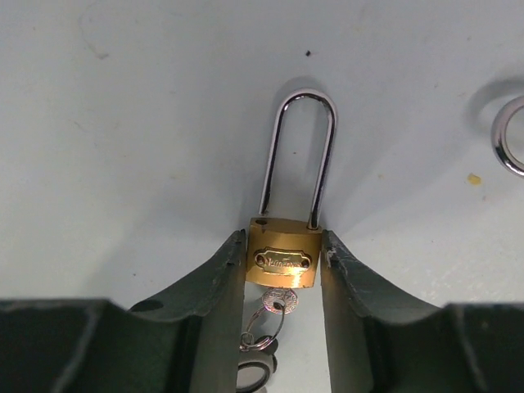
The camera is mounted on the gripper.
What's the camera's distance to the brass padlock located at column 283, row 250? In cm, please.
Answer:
14
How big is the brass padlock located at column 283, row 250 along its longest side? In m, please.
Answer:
0.08
